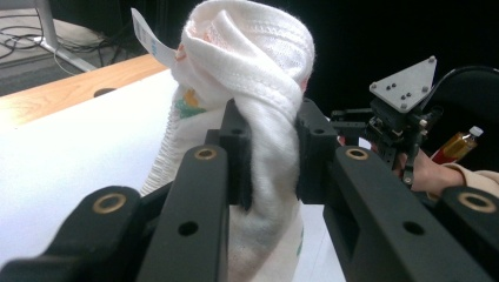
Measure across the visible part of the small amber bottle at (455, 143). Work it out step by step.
Actual size ~ 7.2 cm
Endpoints: (450, 138), (465, 154)
Size in pixels = sqrt((465 - 450)**2 + (154 - 138)**2) = 22 px
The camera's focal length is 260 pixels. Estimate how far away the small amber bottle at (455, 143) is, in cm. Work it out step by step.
Depth = focal length * actual size / size in pixels = 260 * 7.2 / 22 = 85.1 cm
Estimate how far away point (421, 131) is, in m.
0.279
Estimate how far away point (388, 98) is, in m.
0.285
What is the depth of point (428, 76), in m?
0.270
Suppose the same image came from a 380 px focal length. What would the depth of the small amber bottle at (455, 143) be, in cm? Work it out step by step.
Depth = focal length * actual size / size in pixels = 380 * 7.2 / 22 = 124.4 cm
